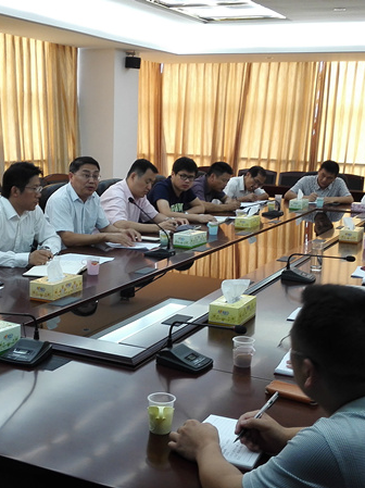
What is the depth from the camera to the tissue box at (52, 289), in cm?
272.3
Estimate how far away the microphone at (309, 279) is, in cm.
341.6
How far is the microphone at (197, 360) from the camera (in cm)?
203.9
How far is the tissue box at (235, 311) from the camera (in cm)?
242.9
